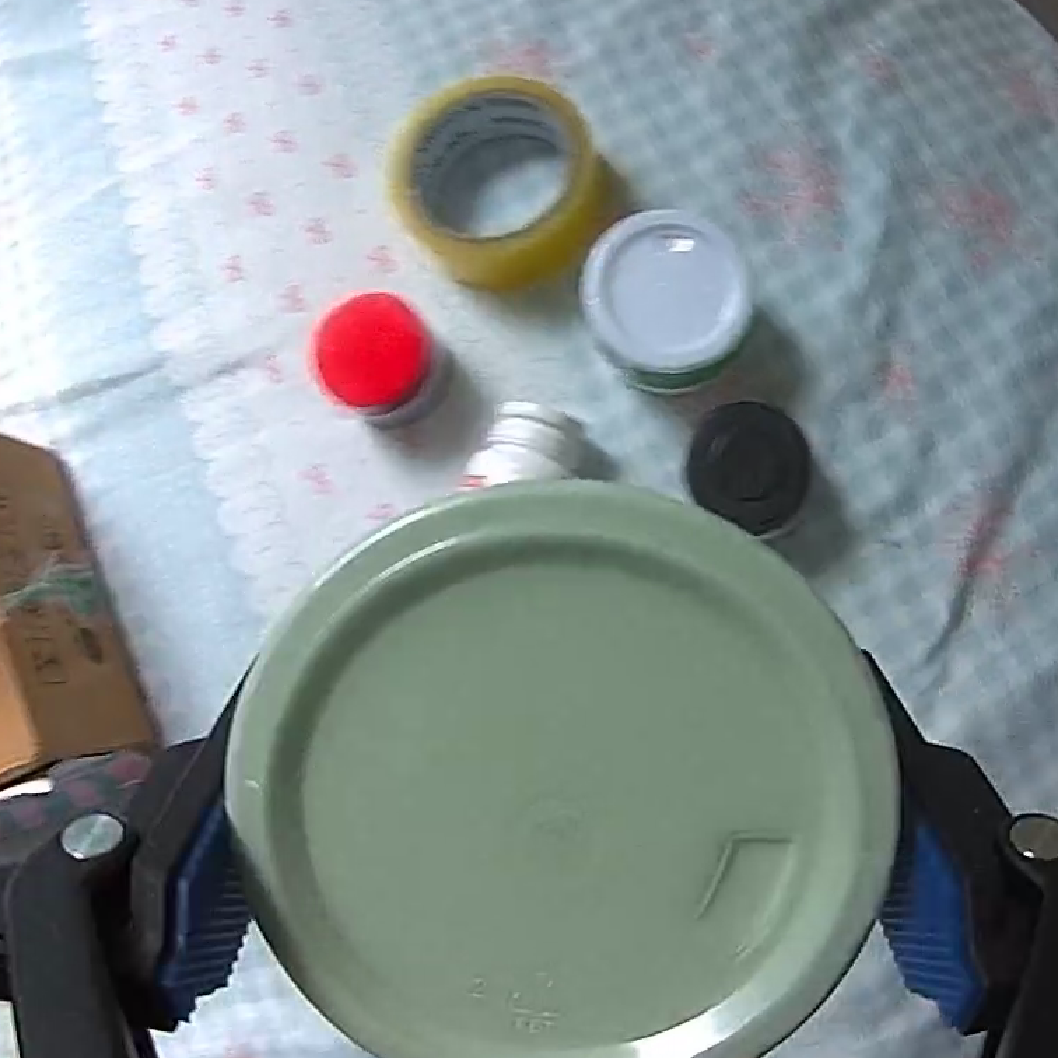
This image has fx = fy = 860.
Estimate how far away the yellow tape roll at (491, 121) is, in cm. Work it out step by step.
Actual size ≈ 9.3 cm
Edges: (400, 218), (594, 146)
Size in pixels = sqrt((594 - 400)^2 + (218 - 146)^2) = 207 px
Depth = focal length * actual size / size in pixels = 860 * 9.3 / 207 = 38.6 cm
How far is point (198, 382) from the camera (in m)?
0.409
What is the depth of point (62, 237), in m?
0.436
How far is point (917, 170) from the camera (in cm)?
38.1
